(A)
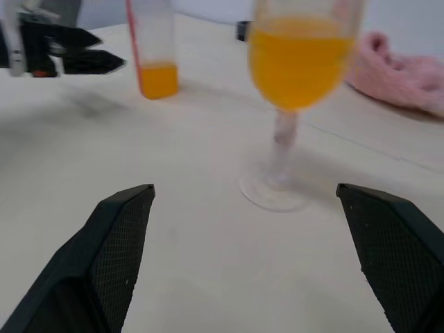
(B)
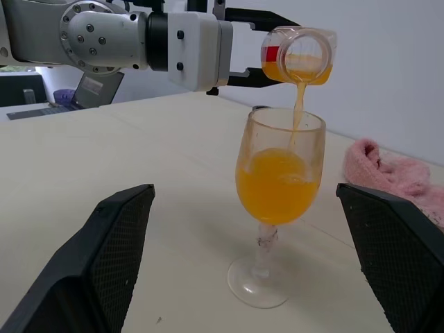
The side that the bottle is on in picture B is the right.
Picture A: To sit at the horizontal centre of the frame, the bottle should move right.
